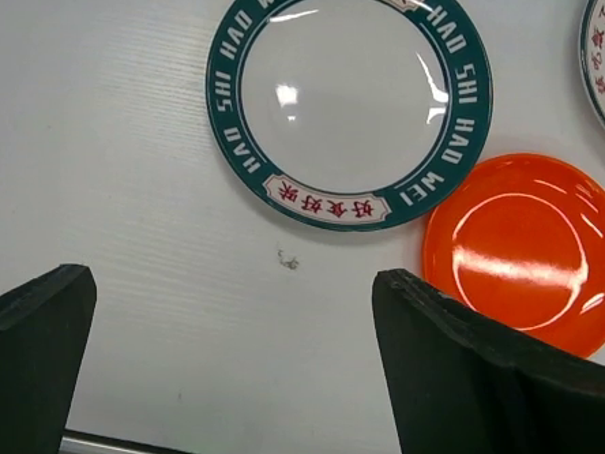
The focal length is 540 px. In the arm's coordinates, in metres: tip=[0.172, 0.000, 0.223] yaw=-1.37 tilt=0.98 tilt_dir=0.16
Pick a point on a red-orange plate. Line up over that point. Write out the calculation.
Red-orange plate: pixel (530, 244)
Going straight down, the gripper lands at: (223, 271)
Error right in the picture ≈ 0.215 m
Error up in the picture ≈ 0.019 m
Picture right, in the arm's axes = (cos(yaw), sin(yaw)) = (cos(-1.37), sin(-1.37)) = (0.199, -0.980)
Picture up, in the arm's axes = (-sin(yaw), cos(yaw)) = (0.980, 0.199)
Move = error right * picture right + error up * picture up = 0.215 * (0.199, -0.980) + 0.019 * (0.980, 0.199) = (0.061, -0.207) m
New position = tip + move = (0.172, 0.000) + (0.061, -0.207) = (0.233, -0.207) m
Distance to move = sqrt(0.061^2 + (-0.207)^2) = 0.216 m
Lined up before moving (within 0.02 m)? 0.216 >= 0.02, so no
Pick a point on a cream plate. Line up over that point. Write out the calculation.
Cream plate: pixel (352, 83)
Going straight down, the gripper lands at: (223, 271)
Error right in the picture ≈ 0.092 m
Error up in the picture ≈ 0.135 m
Picture right, in the arm's axes = (cos(yaw), sin(yaw)) = (cos(-1.37), sin(-1.37)) = (0.199, -0.980)
Picture up, in the arm's axes = (-sin(yaw), cos(yaw)) = (0.980, 0.199)
Move = error right * picture right + error up * picture up = 0.092 * (0.199, -0.980) + 0.135 * (0.980, 0.199) = (0.151, -0.063) m
New position = tip + move = (0.172, 0.000) + (0.151, -0.063) = (0.323, -0.063) m
Distance to move = sqrt(0.151^2 + (-0.063)^2) = 0.164 m
Lined up before moving (within 0.02 m)? 0.164 >= 0.02, so no
